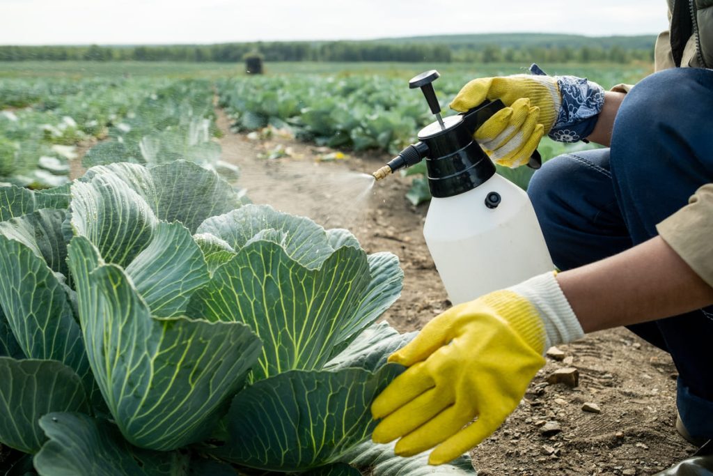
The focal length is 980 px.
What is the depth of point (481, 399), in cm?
94.9
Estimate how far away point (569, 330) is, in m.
0.977
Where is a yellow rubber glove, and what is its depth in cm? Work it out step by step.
Location: (471, 368)
Opposite edges: (380, 442), (560, 290)
Size in the image = sqrt((560 - 380)^2 + (442 - 290)^2) = 236 px
Real size ≈ 23.2 cm
Depth = focal length * real size / size in the image = 980 * 23.2 / 236 = 96.3 cm
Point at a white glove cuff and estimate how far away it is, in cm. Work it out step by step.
Location: (551, 308)
Opposite edges: (531, 277), (572, 341)
Size in the image = sqrt((572 - 531)^2 + (341 - 277)^2) = 76 px
Real size ≈ 7.5 cm
Depth = focal length * real size / size in the image = 980 * 7.5 / 76 = 96.7 cm
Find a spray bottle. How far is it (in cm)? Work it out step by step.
Location: (471, 205)
Opposite edges: (420, 74), (503, 286)
Size in the image = sqrt((503 - 420)^2 + (286 - 74)^2) = 228 px
Real size ≈ 26.3 cm
Depth = focal length * real size / size in the image = 980 * 26.3 / 228 = 113.0 cm
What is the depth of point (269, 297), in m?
0.944
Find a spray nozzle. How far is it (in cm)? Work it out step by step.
Location: (404, 159)
Opposite edges: (374, 177), (427, 146)
Size in the image = sqrt((427 - 374)^2 + (177 - 146)^2) = 61 px
Real size ≈ 7.3 cm
Depth = focal length * real size / size in the image = 980 * 7.3 / 61 = 117.3 cm
